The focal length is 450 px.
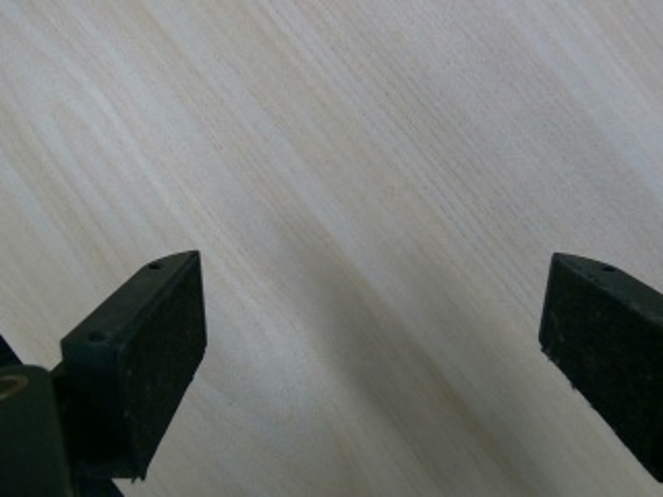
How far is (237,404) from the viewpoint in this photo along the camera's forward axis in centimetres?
14.5

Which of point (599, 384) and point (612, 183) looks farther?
point (612, 183)

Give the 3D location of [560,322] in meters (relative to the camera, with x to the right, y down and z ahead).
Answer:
(0.047, 0.015, 0.092)

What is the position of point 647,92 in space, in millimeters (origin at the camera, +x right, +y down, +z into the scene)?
(92, -45, 129)

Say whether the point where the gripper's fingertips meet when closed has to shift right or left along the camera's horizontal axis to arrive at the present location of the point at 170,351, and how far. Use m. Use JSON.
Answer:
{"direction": "left", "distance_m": 0.038}

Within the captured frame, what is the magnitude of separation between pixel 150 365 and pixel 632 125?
141 millimetres

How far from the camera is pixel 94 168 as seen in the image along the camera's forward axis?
145 mm

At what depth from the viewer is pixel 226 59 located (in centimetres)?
13.9

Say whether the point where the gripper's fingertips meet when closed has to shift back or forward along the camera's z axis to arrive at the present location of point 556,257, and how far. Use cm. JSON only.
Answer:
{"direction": "back", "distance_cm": 2.0}

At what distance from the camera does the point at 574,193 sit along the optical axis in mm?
132

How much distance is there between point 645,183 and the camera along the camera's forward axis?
131 millimetres

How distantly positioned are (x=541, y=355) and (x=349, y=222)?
0.071 meters

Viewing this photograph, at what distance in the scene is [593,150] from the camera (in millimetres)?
131

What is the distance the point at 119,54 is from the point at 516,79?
12.3cm

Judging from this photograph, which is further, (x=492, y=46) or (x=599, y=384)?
(x=492, y=46)

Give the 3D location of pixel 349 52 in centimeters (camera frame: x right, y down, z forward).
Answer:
(0.5, -5.9, 13.6)

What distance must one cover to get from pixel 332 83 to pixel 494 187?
5.8 cm

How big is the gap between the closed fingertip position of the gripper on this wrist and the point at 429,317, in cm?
3.6

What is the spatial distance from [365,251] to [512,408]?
0.217ft

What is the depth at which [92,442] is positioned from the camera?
66 mm

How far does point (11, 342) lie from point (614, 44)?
211 millimetres

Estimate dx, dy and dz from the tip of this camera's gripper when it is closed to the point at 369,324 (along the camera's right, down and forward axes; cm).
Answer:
(0.3, 1.7, 2.8)

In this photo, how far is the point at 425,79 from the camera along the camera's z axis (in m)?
0.134

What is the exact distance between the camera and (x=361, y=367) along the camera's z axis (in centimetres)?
14.1

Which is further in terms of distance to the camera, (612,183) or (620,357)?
(612,183)
